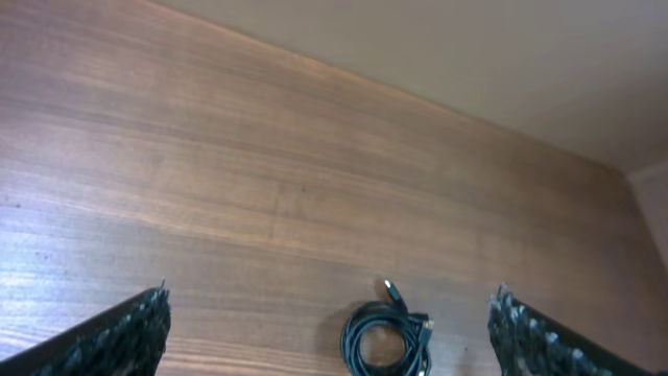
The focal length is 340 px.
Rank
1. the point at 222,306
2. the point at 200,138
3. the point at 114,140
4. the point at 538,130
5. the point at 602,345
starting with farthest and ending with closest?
the point at 538,130
the point at 602,345
the point at 200,138
the point at 114,140
the point at 222,306

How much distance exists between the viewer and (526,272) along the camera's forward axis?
619 mm

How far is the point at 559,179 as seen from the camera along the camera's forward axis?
2.576ft

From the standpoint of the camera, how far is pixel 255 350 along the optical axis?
398 mm

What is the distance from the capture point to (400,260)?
527 millimetres

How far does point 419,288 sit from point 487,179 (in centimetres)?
30.4

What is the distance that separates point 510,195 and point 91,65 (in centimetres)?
76.2

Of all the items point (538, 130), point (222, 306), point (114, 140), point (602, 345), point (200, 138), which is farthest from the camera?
point (538, 130)

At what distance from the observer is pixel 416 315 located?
455mm

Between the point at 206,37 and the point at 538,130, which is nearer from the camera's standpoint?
the point at 206,37

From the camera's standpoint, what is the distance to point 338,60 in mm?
650

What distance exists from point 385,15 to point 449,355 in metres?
0.544

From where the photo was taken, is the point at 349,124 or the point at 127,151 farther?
the point at 349,124

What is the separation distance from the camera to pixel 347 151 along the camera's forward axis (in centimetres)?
57.9

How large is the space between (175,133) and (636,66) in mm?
807

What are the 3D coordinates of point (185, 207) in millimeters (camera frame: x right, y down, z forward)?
(-194, 24, 437)

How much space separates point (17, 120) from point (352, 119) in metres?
0.468

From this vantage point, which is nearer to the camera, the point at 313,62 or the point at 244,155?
the point at 244,155

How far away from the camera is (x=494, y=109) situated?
739 mm

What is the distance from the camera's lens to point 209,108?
51.3 cm

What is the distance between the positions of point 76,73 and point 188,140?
171 millimetres

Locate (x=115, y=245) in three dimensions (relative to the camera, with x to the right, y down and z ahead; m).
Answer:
(-0.254, 0.066, 0.389)

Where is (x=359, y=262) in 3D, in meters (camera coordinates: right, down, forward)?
(0.036, 0.108, 0.499)
